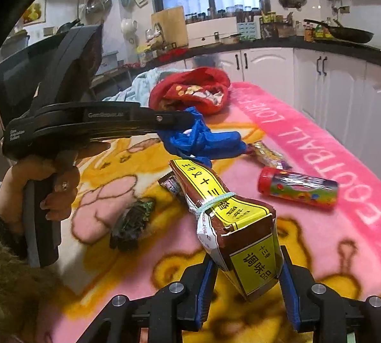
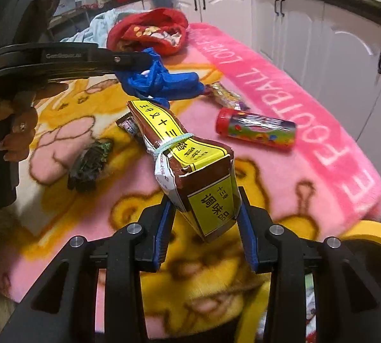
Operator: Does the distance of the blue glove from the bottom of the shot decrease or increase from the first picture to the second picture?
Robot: Increase
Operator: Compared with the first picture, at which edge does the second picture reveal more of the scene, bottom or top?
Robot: Bottom
